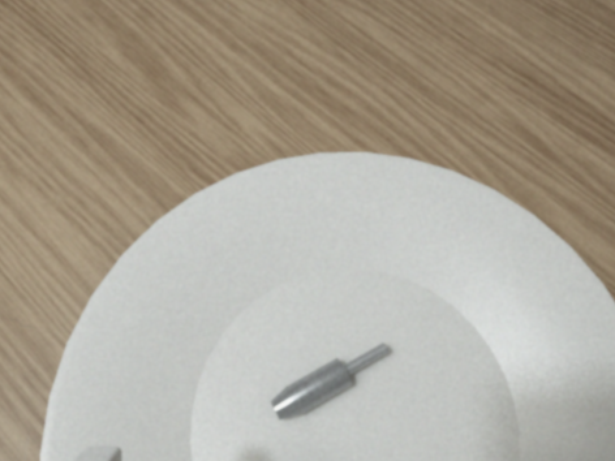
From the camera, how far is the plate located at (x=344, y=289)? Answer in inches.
8.7
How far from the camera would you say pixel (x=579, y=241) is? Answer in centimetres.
23.8
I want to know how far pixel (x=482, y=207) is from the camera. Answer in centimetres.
22.2
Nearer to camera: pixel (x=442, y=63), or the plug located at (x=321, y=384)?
plug located at (x=321, y=384)
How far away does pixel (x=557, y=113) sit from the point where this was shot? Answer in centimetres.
26.5
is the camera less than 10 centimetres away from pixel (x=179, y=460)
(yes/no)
no
